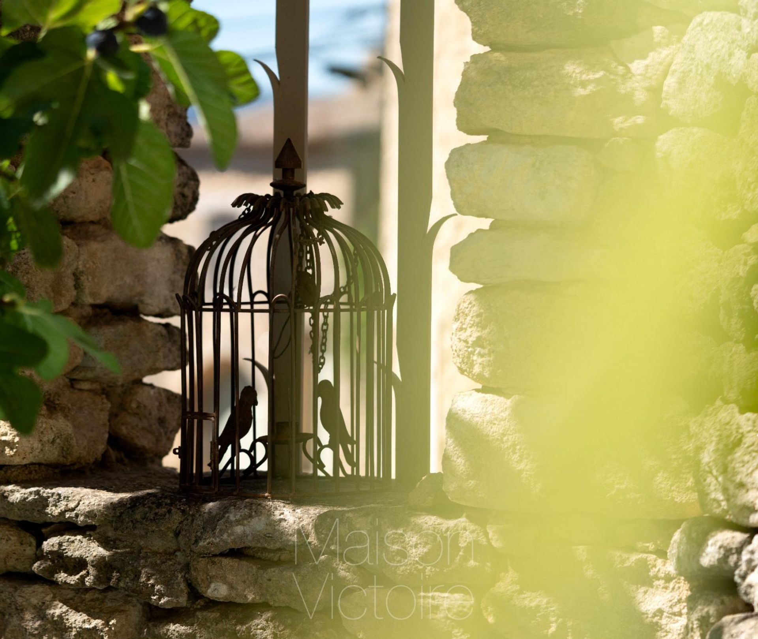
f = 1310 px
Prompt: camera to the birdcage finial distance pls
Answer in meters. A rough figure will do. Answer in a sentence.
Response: The camera is 1.8 metres from the birdcage finial.

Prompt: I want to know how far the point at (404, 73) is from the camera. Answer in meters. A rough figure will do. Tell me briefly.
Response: About 1.8 metres.

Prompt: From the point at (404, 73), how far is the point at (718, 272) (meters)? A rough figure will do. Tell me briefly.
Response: Around 0.6 metres, point to point.

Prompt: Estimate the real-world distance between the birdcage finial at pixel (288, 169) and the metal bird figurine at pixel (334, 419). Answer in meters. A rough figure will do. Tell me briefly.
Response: Roughly 0.4 metres.

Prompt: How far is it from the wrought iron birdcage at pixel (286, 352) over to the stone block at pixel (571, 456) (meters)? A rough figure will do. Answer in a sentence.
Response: It comes to 0.6 metres.

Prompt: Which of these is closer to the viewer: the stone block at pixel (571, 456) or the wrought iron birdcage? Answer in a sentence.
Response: That's the stone block.

